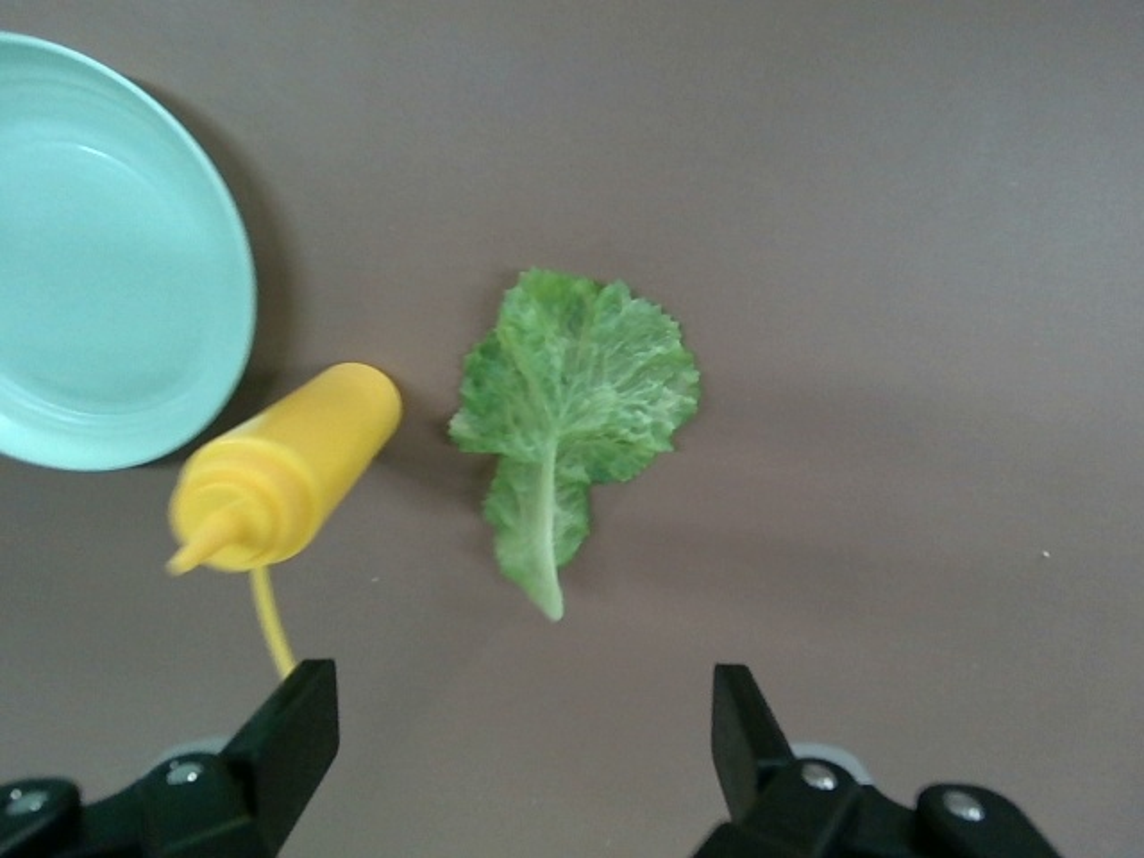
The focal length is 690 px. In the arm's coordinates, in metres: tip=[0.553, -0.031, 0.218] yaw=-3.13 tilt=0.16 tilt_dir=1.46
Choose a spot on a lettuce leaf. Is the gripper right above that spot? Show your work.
Lettuce leaf: pixel (569, 415)
Spot straight below the gripper: (558, 449)
Error right in the image ≈ 0.005 m
Error up in the image ≈ 0.017 m
Image right, in the arm's axes = (cos(yaw), sin(yaw)) = (cos(-3.13), sin(-3.13)) = (-1.000, -0.012)
Image up, in the arm's axes = (-sin(yaw), cos(yaw)) = (0.012, -1.000)
Move = error right × image right + error up × image up = 0.005 × (-1.000, -0.012) + 0.017 × (0.012, -1.000) = (-0.005, -0.017) m
Goal = tip + move = (0.553, -0.031) + (-0.005, -0.017) = (0.548, -0.048) m
Length of the move = √((-0.005)² + (-0.017)²) = 0.018 m
Lined up (within 0.02 m)? 0.018 < 0.02, so yes
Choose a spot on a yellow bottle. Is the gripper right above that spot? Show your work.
Yellow bottle: pixel (286, 472)
Spot straight below the gripper: (558, 449)
Error right in the image ≈ -0.086 m
Error up in the image ≈ 0.028 m (as if seen from straight overhead; perspective puts the point's pixel below the landing spot)
Image right, in the arm's axes = (cos(yaw), sin(yaw)) = (cos(-3.13), sin(-3.13)) = (-1.000, -0.012)
Image up, in the arm's axes = (-sin(yaw), cos(yaw)) = (0.012, -1.000)
Move = error right × image right + error up × image up = -0.086 × (-1.000, -0.012) + 0.028 × (0.012, -1.000) = (0.086, -0.027) m
Goal = tip + move = (0.553, -0.031) + (0.086, -0.027) = (0.639, -0.058) m
Length of the move = √(0.086² + (-0.027)²) = 0.090 m
Lined up (within 0.02 m)? 0.090 ≥ 0.02, so no
